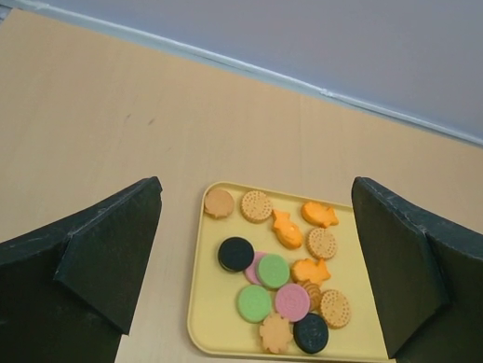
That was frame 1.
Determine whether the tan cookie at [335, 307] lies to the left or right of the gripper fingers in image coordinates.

right

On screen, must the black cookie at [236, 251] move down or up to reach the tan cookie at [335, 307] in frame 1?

down

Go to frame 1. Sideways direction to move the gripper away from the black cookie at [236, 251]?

right

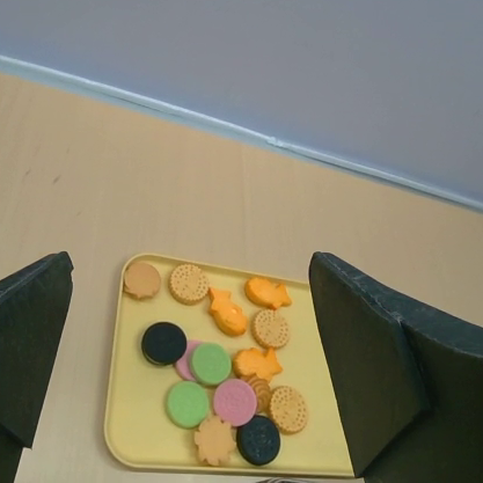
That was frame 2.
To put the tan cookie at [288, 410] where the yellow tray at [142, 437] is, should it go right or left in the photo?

left

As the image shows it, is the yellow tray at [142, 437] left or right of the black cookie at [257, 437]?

left

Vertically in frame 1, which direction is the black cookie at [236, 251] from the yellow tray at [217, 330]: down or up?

up

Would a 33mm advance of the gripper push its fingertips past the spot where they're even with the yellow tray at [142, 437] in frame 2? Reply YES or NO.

YES

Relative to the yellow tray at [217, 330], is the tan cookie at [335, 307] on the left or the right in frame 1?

right

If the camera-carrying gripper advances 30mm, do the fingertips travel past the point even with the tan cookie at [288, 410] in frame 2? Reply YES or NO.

NO

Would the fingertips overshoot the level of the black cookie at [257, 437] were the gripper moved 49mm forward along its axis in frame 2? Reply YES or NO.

YES

